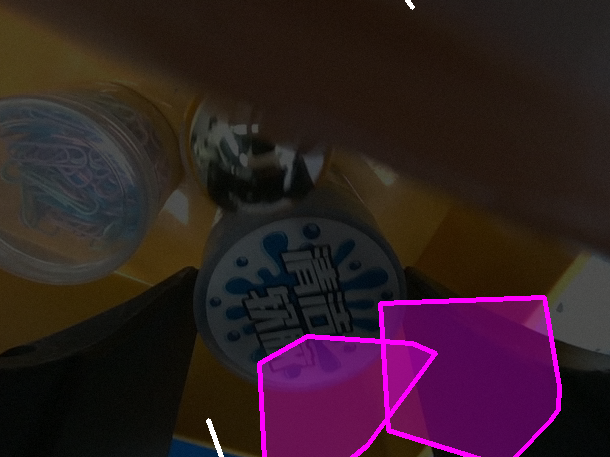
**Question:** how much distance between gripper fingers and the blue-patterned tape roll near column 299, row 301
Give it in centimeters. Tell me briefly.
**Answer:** Estimated at 3.1 centimetres.

